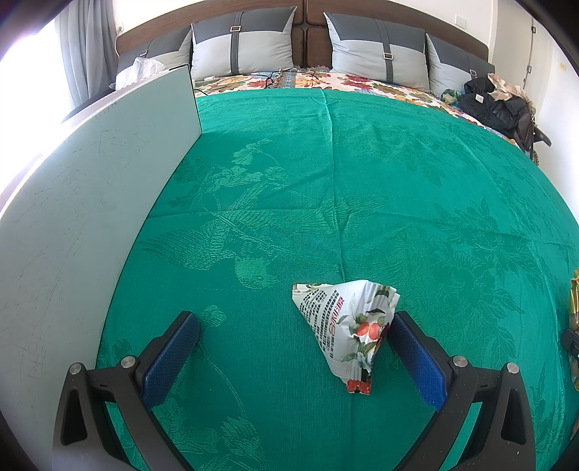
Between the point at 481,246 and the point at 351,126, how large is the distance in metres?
0.21

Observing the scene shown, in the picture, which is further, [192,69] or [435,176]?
[192,69]

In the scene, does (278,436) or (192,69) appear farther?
(192,69)

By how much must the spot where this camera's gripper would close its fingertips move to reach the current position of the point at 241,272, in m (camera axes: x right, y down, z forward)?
(-0.030, -0.021, 0.001)

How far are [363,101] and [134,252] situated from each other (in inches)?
16.53

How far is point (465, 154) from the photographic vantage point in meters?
0.24

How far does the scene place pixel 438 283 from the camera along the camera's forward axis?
0.12 metres

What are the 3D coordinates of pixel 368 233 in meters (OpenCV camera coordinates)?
(0.053, -0.011, 0.148)

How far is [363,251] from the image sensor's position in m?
0.14

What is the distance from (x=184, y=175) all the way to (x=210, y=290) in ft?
0.43

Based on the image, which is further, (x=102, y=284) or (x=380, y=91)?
(x=380, y=91)

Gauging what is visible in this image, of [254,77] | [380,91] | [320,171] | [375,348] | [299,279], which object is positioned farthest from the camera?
[254,77]

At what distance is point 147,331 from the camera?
106 mm

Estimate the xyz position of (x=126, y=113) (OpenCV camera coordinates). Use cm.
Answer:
(-12.4, -10.2, 10.8)

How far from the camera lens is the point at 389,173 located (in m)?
0.19

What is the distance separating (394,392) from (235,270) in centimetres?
11.4

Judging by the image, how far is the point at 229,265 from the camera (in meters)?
0.13

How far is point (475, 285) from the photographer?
120mm

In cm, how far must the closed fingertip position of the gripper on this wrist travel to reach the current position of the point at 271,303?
1.6

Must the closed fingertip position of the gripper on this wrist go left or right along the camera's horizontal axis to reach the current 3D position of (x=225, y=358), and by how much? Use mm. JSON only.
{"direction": "left", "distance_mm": 34}

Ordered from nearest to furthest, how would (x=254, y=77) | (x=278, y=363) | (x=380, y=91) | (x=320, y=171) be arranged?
(x=278, y=363), (x=320, y=171), (x=380, y=91), (x=254, y=77)

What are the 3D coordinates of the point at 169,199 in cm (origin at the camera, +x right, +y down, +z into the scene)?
(-10.9, -4.4, 17.3)

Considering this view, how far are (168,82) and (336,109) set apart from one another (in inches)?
9.64

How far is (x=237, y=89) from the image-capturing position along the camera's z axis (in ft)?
2.06

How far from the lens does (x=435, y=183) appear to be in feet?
0.61

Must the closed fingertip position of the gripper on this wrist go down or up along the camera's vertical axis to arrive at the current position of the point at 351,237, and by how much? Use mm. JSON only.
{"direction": "up", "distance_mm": 42}

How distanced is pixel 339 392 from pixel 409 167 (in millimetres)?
215
